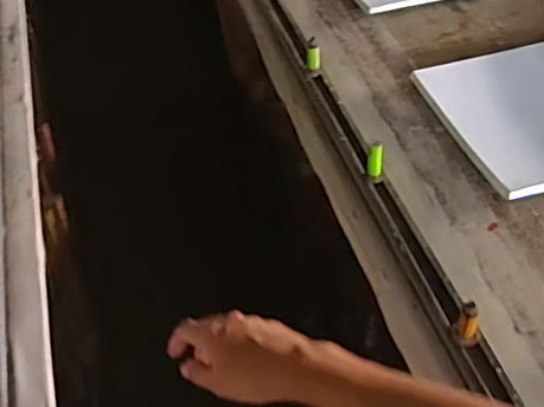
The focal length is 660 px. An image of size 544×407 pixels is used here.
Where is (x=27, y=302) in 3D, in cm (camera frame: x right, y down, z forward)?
(-23.5, 9.3, 64.3)

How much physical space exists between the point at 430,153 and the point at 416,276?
18.7 centimetres

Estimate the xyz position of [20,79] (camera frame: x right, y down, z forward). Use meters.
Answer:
(-0.336, -0.167, 0.866)

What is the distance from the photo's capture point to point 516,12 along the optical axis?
895mm

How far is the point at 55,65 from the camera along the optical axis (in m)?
2.406

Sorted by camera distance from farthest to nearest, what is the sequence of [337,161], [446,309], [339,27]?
[339,27] → [337,161] → [446,309]

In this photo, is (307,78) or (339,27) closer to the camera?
(307,78)

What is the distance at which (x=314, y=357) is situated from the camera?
45.8 cm

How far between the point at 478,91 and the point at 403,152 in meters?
0.115

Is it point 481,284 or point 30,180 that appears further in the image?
point 30,180

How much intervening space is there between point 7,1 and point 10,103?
0.251 m

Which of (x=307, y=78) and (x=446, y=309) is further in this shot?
(x=307, y=78)

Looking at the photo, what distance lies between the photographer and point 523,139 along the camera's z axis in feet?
2.398

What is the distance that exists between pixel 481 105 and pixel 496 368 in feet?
1.065

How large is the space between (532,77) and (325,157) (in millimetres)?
252

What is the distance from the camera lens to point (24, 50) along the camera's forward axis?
36.20 inches

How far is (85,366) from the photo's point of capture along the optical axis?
4.764 ft

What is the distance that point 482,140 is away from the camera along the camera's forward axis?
0.748 m

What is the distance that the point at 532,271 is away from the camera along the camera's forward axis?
2.107 ft

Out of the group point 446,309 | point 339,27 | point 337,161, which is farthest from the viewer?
point 339,27

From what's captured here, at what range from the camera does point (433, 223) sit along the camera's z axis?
2.246ft

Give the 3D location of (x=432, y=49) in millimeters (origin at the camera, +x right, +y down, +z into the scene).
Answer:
(212, -207, 866)

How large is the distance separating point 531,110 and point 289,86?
0.281 m
